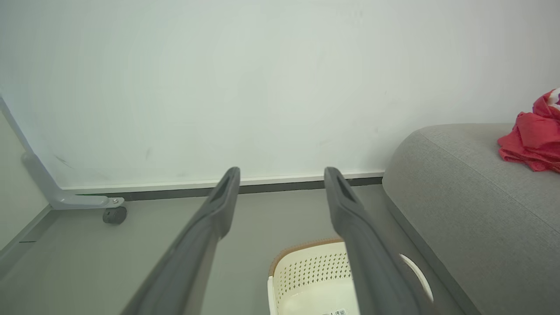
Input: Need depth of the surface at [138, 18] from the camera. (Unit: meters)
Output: 0.465 meters.
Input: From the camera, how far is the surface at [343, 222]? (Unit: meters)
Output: 0.086 meters.
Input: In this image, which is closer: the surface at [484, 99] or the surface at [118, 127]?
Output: The surface at [118, 127].
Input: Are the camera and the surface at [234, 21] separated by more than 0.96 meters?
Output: No.
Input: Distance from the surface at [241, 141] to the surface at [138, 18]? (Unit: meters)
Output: 0.393 meters.
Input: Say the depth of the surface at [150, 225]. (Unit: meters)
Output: 0.647 meters.
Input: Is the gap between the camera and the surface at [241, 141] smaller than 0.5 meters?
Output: No.
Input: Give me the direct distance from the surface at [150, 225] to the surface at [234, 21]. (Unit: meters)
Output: 0.629 meters.
